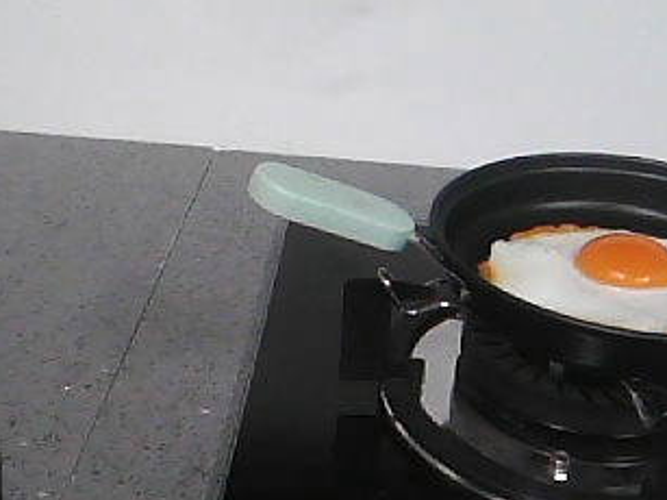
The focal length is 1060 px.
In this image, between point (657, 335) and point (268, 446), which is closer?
point (657, 335)

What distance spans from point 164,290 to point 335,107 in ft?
0.70

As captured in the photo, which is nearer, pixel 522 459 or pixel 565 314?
pixel 565 314

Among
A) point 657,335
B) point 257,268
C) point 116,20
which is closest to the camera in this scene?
point 657,335

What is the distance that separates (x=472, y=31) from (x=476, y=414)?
12.29 inches

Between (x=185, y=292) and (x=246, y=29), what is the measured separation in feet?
0.69

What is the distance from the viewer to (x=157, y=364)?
1.620 ft

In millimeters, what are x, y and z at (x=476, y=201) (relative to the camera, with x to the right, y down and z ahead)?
(65, -22, 480)

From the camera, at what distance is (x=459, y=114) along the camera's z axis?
0.71 metres

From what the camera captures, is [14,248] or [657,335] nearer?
[657,335]

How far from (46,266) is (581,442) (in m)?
0.30

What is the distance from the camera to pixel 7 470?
1.381 ft

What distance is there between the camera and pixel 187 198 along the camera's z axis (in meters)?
0.65

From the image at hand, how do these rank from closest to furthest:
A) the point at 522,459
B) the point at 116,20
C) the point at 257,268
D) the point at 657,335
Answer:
1. the point at 657,335
2. the point at 522,459
3. the point at 257,268
4. the point at 116,20

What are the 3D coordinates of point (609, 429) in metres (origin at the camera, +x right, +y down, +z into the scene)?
(0.109, 0.071, 0.416)

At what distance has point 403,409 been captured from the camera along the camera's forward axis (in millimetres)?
447

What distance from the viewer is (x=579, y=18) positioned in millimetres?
669

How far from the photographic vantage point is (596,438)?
16.51 inches

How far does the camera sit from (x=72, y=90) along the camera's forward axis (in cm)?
71.3

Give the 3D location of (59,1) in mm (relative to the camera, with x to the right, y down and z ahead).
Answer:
(-172, -156, 683)

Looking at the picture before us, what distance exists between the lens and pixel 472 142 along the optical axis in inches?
28.19

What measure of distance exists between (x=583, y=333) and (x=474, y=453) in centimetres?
7.9

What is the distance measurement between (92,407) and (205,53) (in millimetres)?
304
